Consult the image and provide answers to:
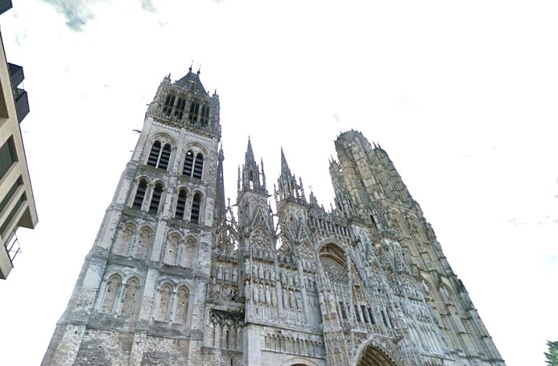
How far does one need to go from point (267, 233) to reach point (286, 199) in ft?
17.3

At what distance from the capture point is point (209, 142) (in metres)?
26.6

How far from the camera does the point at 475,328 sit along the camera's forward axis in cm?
2872

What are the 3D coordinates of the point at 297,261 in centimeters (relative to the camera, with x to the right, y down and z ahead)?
(126, 533, 2223)

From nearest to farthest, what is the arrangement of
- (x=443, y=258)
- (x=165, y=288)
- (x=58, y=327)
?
(x=58, y=327), (x=165, y=288), (x=443, y=258)

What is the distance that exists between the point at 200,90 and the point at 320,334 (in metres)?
24.4

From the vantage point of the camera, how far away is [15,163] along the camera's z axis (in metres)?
13.0

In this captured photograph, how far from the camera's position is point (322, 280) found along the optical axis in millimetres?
21203

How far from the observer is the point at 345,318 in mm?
19938

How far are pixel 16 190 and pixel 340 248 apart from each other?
20.7 m

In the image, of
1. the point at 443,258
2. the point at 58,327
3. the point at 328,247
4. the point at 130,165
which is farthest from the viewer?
the point at 443,258

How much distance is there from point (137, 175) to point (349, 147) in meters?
32.5

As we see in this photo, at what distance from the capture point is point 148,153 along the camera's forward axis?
23156 mm

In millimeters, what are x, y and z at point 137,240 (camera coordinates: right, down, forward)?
(-7944, 3240, 18250)

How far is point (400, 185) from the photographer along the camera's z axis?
138ft

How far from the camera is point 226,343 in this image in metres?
16.6

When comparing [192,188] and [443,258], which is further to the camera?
[443,258]

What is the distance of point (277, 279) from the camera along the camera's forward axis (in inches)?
795

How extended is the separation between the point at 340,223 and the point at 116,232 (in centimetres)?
1766

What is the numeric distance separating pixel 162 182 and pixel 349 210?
17151 mm

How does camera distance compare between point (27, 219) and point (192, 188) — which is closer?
point (27, 219)

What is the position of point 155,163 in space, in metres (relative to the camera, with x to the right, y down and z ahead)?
(-8.69, -1.38, 23.03)

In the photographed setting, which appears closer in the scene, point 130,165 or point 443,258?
point 130,165
